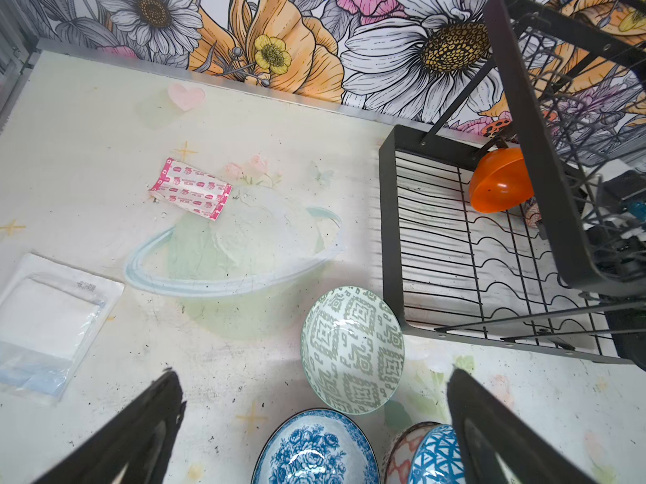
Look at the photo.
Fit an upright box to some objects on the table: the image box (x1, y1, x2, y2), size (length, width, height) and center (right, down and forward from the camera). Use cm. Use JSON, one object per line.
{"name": "green patterned bowl", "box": [301, 286, 405, 415], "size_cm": [11.9, 11.3, 4.3], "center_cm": [3.2, 11.5, 32.6]}

